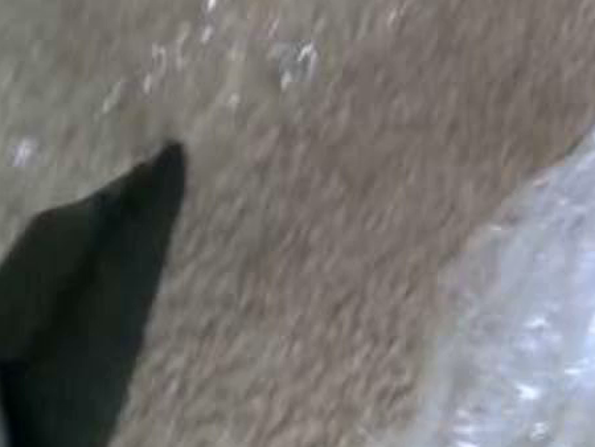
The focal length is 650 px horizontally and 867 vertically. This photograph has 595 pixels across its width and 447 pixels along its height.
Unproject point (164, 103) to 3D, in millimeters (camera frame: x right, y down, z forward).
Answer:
(-25, -17, 124)

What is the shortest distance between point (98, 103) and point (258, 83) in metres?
0.029

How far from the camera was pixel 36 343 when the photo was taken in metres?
0.079

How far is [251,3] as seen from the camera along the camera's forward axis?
0.124 m

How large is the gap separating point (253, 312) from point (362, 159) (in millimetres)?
33

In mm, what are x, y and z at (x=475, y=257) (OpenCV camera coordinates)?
(41, 6, 147)

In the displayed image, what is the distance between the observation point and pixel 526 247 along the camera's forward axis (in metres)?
0.150

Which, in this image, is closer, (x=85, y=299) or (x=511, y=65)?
(x=85, y=299)

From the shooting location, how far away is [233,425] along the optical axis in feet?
0.461

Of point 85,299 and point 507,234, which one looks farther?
point 507,234

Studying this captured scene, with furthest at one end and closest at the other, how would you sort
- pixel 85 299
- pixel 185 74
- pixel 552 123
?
pixel 552 123 → pixel 185 74 → pixel 85 299

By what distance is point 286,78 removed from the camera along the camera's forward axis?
0.129 m

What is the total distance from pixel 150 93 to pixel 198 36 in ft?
0.040

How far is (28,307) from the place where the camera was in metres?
0.083

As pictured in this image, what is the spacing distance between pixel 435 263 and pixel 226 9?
0.204 ft

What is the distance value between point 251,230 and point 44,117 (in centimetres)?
4.1

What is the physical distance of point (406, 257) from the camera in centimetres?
14.2

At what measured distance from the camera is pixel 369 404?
148 millimetres

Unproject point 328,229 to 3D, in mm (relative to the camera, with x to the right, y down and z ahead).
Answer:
(7, 1, 137)

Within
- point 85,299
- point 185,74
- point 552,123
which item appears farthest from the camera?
point 552,123

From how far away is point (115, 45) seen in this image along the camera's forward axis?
121mm

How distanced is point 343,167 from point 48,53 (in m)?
0.058

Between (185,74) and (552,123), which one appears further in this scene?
(552,123)
